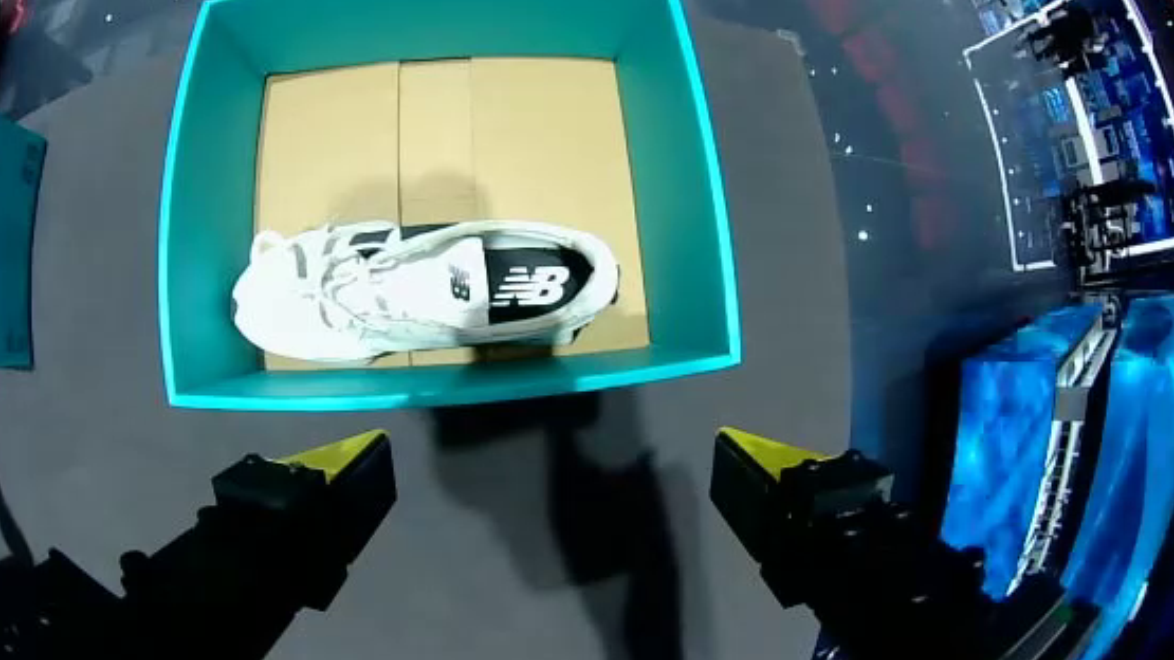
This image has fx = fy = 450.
1. Is the white sneaker's width bigger than 5 cm?
(A) Yes
(B) No
A
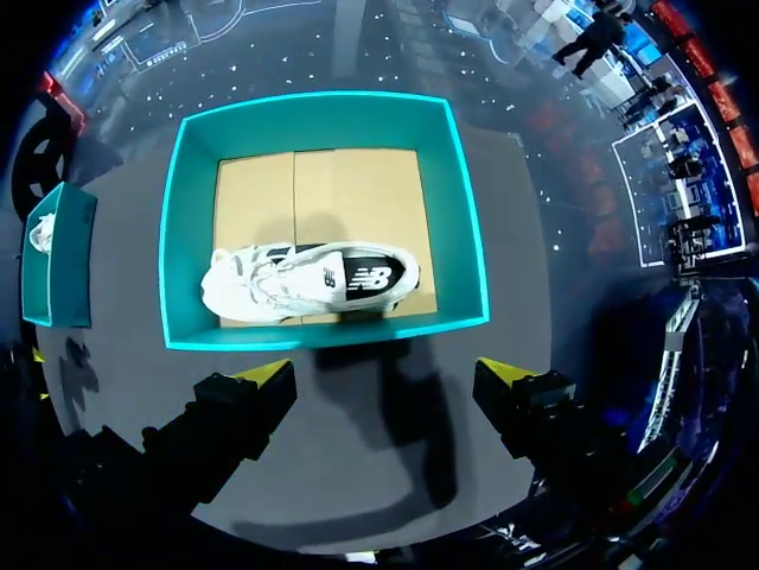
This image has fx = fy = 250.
2. Is the whole shoe's width bigger than 15 cm?
(A) Yes
(B) No
B
